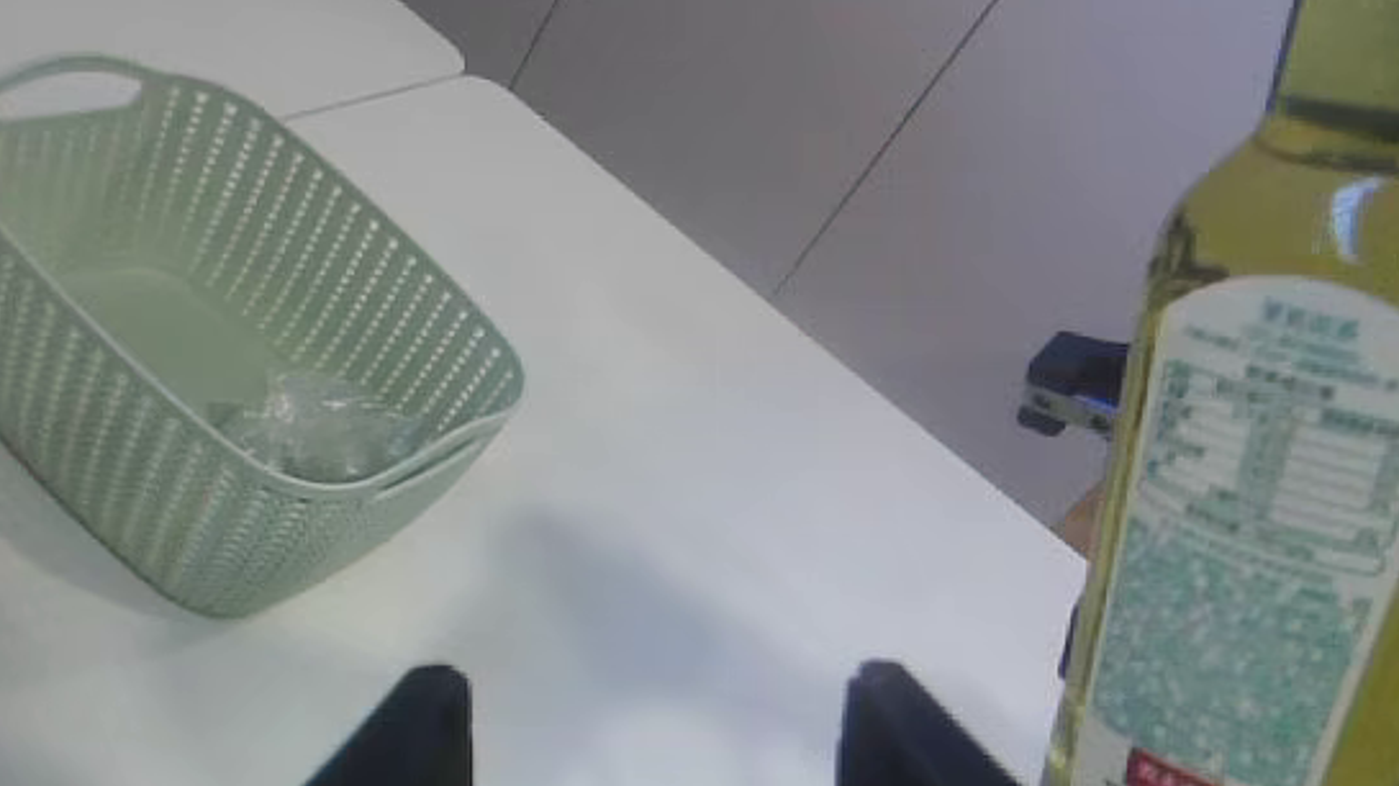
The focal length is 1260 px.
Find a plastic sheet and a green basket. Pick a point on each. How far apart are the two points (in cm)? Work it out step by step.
Plastic sheet: pixel (314, 425), depth ≈ 49.6 cm
Green basket: pixel (124, 137), depth ≈ 52.3 cm
Difference in the image plane ≈ 14.5 cm
Depth difference = 52.3 - 49.6 = 2.7 cm
Straight-line distance = √(difference in the image plane² + depth difference²) = √(14.5² + 2.7²) = 14.7 cm
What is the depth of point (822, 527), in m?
0.705
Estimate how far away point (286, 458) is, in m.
0.492
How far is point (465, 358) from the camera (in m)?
0.523
